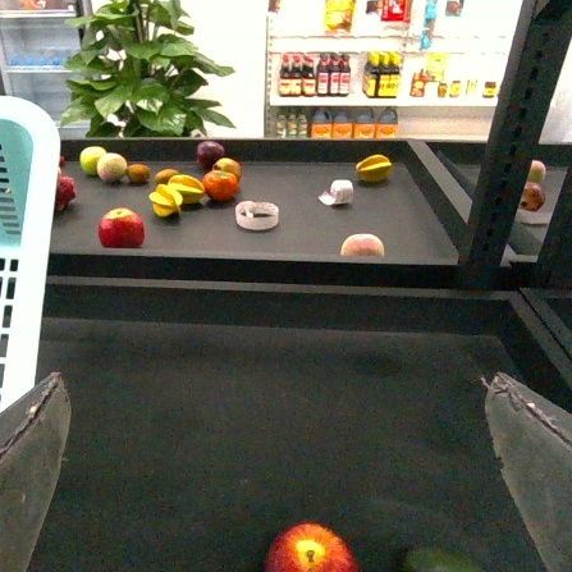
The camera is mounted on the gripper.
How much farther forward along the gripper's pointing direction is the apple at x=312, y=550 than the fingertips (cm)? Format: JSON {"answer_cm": 18.1}
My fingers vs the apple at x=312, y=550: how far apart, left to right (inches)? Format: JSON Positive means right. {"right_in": 2.7}
